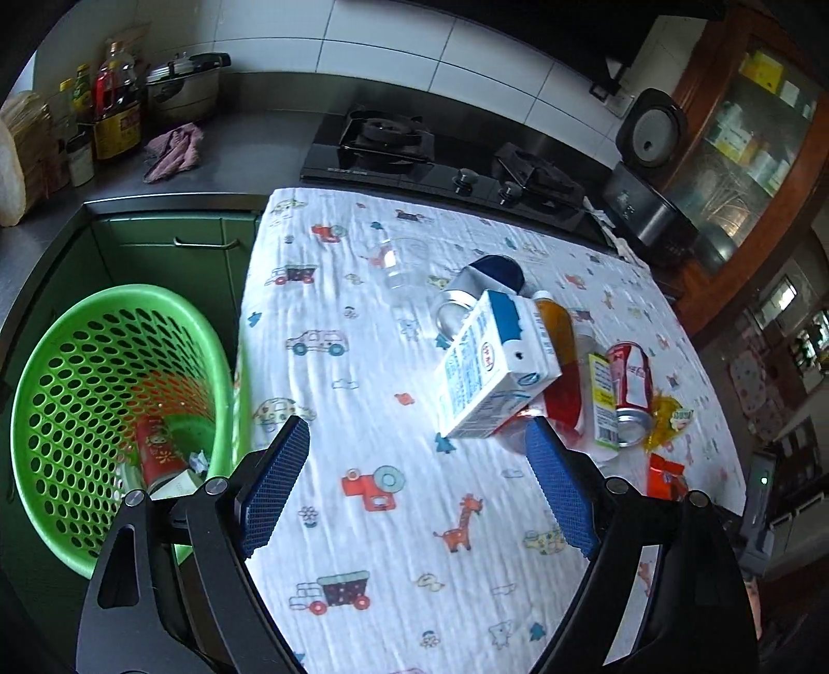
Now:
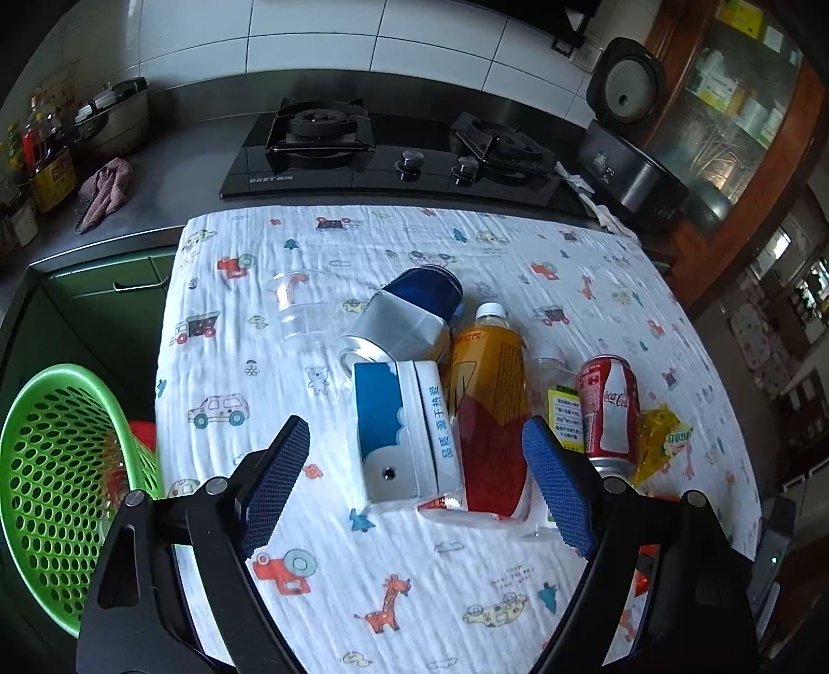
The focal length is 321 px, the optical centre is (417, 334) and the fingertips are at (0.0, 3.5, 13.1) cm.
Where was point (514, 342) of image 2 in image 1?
[566, 315]
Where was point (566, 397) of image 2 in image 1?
[601, 361]
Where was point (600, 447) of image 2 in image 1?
[626, 401]
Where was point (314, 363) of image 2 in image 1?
[405, 317]
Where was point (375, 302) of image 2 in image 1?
[465, 272]
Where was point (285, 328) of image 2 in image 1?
[379, 287]
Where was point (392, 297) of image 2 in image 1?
[477, 271]
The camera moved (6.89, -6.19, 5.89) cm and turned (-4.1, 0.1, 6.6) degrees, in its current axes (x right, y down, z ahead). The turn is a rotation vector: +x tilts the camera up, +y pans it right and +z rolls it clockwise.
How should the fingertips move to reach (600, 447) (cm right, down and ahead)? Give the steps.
In image 1: (626, 401)
Lens distortion: too large to triangulate
Depth ≈ 20.0 cm
Right of the camera ≈ 13.7 cm
Down from the camera ≈ 8.4 cm
From the fingertips = (right, down, depth) − fingertips = (13.7, 8.4, 20.0) − (0.0, 3.5, 13.1) = (13.7, 4.9, 6.9) cm
Between the fingers? no
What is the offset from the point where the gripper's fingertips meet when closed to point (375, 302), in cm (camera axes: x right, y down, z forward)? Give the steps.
In image 1: (465, 272)
Lens distortion: small
Corrected for the turn = (465, 272) rotated by (4.1, -0.1, -6.6) degrees = (456, 243)
Shift in x = 456 − 375 = 81 px
Pixels from centre = 456 − 417 = 39 px
Depth = (focal length × move right − pixels from centre × move ahead) / shift = (321 × 6.89 − 39 × 5.89) / 81 = (2211.69 − 229.71) / 81 = 1981.98 / 81 = 24.5 cm
Right of the camera = (x − centre x) × depth / focal length = (375 − 417) × 24.5 / 321 = -3.2 cm
Down from the camera = (y − centre y) × depth / focal length = (302 − 334) × 24.5 / 321 = -2.4 cm
From the fingertips = (right, down, depth) − fingertips = (-3.2, -2.4, 24.5) − (0.0, 3.5, 13.1) = (-3.2, -5.9, 11.4) cm
Between the fingers? no
